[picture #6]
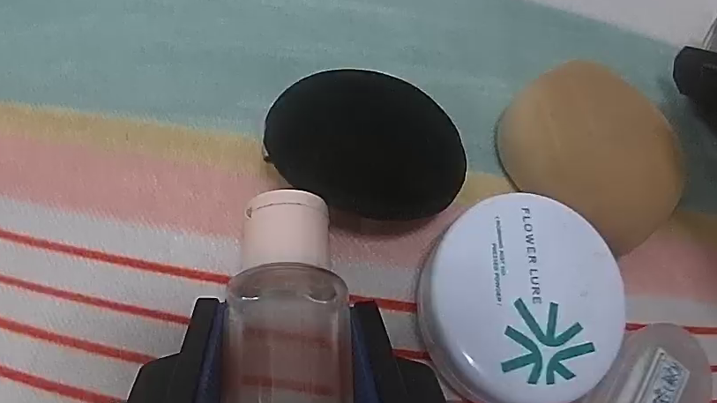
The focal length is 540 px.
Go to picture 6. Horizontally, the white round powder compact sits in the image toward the right.
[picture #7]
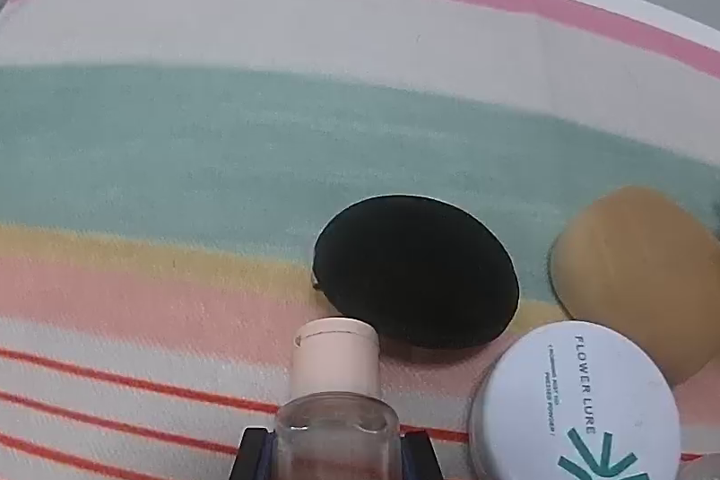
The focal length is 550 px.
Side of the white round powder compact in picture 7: right.
